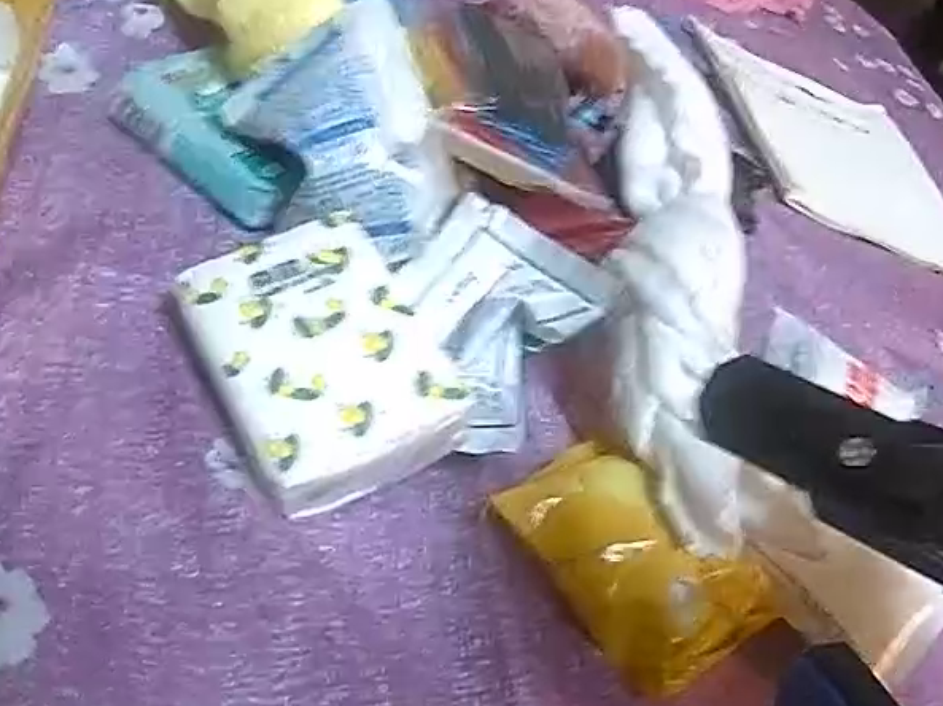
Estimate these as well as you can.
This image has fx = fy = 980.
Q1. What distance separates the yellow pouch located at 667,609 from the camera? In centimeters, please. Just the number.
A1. 22.4

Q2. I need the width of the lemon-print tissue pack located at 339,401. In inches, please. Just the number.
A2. 2.1

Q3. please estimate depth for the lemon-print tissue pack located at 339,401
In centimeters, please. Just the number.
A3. 23.5

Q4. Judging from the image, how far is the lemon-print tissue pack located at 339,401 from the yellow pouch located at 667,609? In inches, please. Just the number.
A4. 3.7

